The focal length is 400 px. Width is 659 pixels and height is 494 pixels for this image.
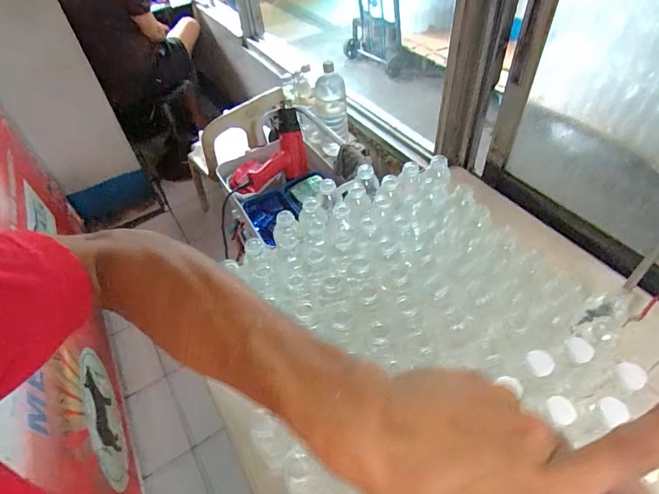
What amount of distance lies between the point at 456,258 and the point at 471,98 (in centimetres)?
49.8

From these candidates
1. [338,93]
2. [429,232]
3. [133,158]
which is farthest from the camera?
[133,158]

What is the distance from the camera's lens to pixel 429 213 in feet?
2.44

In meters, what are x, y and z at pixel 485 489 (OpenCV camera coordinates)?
(0.068, 0.106, 0.182)

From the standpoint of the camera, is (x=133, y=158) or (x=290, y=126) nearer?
(x=290, y=126)

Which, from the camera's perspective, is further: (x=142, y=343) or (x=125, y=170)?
(x=125, y=170)

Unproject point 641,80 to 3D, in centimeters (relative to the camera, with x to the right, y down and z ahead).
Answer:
(158.2, -84.8, 205.6)

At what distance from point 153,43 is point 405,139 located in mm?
1599

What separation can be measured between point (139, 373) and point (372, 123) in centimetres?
124.5

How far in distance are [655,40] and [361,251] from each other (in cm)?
234.9

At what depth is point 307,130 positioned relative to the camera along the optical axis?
131.3 cm

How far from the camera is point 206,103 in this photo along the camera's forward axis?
2262mm

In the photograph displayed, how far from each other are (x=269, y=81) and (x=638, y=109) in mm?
1907

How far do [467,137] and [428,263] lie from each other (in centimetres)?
52.5

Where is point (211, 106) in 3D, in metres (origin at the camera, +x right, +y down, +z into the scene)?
(-0.678, -0.807, 2.266)

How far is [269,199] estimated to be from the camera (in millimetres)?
1145

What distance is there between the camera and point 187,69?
2.12 m

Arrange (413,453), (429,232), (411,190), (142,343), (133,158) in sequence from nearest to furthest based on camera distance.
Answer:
(413,453), (429,232), (411,190), (142,343), (133,158)

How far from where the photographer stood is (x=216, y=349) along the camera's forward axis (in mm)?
257

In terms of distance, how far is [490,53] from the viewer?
0.86m

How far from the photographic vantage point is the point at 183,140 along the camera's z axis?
238.1 centimetres

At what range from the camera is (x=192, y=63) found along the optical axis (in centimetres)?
209.5

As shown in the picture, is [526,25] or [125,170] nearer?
[526,25]
